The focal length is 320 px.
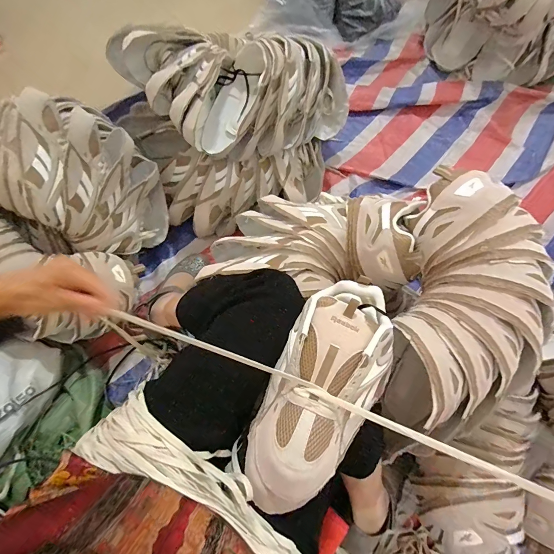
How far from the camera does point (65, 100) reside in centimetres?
72.2

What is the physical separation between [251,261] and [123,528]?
0.387 m

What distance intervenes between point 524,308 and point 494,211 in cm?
12.5

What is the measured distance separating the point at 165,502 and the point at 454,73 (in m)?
1.267

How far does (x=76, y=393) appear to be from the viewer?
654mm

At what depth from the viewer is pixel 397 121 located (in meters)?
0.951

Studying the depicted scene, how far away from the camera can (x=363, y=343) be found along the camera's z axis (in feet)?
1.222

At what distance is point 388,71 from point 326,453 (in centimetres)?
112.1

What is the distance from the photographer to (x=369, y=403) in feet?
1.309

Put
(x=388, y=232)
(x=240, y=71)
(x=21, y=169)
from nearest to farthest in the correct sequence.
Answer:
1. (x=388, y=232)
2. (x=21, y=169)
3. (x=240, y=71)

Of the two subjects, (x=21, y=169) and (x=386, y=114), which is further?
(x=386, y=114)

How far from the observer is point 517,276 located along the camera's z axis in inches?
15.65

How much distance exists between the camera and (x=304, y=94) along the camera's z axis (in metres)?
0.696

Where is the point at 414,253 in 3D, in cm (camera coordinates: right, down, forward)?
(19.7, -3.3, 46.0)

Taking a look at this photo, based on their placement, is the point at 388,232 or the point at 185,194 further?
the point at 185,194

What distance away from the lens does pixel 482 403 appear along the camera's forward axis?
16.49 inches

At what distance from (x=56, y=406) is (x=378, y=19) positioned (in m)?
1.371

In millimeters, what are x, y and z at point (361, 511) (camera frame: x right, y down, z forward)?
(132, 363, 500)

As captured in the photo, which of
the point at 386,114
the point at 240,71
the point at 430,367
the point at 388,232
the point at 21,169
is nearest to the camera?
the point at 430,367

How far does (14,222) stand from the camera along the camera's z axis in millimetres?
664

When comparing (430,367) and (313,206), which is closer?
(430,367)

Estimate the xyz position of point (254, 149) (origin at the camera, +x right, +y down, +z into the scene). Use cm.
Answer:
(-5.0, -28.7, 72.4)

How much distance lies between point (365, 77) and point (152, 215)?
0.780 m
